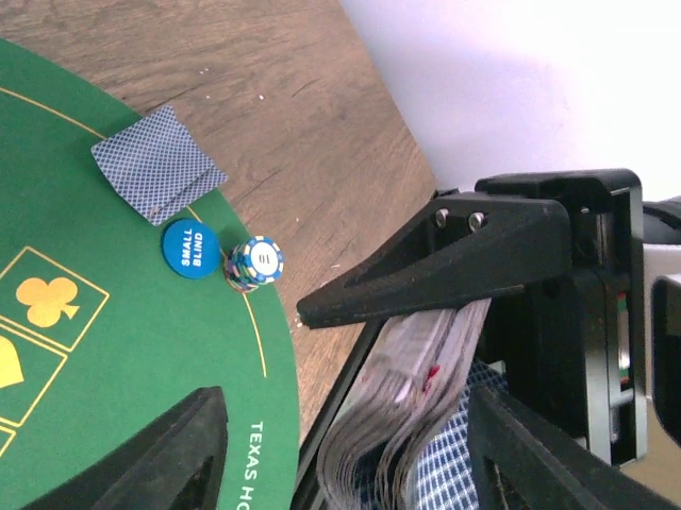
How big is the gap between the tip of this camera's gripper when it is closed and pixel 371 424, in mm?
11

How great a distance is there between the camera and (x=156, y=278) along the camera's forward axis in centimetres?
30.7

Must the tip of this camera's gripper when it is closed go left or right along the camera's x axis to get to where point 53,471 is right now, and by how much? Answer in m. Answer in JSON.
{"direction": "left", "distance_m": 0.166}

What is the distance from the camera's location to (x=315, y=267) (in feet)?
1.455

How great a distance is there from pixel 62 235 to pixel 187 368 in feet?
0.407

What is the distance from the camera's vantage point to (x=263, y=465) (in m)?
0.335

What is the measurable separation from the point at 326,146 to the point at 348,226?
0.103 m

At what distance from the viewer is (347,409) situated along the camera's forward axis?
90 mm

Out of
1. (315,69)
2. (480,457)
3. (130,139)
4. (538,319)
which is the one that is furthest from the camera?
(315,69)

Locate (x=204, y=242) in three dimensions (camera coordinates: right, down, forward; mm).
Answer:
(-115, -13, 341)

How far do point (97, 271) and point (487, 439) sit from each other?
11.17 inches

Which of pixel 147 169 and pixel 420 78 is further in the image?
pixel 420 78

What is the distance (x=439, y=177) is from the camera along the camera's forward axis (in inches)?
30.31

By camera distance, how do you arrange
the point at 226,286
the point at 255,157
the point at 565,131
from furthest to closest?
the point at 565,131 → the point at 255,157 → the point at 226,286

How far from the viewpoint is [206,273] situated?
33.6 centimetres

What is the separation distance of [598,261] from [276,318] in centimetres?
29.7

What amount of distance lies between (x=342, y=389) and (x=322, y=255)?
0.468 ft

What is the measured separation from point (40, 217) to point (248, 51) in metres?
0.285

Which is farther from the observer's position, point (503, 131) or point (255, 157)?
point (503, 131)

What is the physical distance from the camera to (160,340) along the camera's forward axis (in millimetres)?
297

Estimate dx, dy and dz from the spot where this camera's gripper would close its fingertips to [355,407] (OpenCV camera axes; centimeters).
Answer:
(0.2, -0.3, -0.7)

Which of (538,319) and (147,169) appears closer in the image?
(538,319)

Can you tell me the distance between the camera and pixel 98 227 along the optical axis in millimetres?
284

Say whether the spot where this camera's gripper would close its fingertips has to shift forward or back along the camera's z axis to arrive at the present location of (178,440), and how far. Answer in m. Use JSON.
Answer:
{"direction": "back", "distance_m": 0.029}

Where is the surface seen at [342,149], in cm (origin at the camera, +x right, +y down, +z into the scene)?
(-0.4, -14.0, 53.3)

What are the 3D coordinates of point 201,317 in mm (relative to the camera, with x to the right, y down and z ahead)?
(-112, 46, 327)

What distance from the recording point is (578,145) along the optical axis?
0.644 meters
